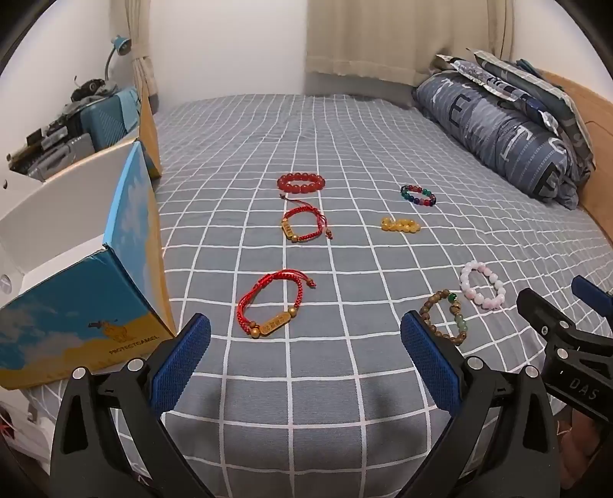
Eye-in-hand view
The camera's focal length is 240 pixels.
Input: The surface at (275, 139) is how far from the camera? Roughly is fine.
Output: 607 mm
Input: the surface at (289, 440) or the surface at (158, 300) nearer to camera
Output: the surface at (289, 440)
Input: How far back is the surface at (168, 130) relative to the surface at (274, 259), as seen by the camera? Roughly is fine.
Output: 504 mm
Input: Does the surface at (351, 251) appear closer to the camera than the surface at (353, 290) in this picture? Reply YES or NO.
Output: NO
Input: Give an estimate of the distance between the surface at (289, 440) and the surface at (274, 259). Roughly is fine.
Output: 176 mm
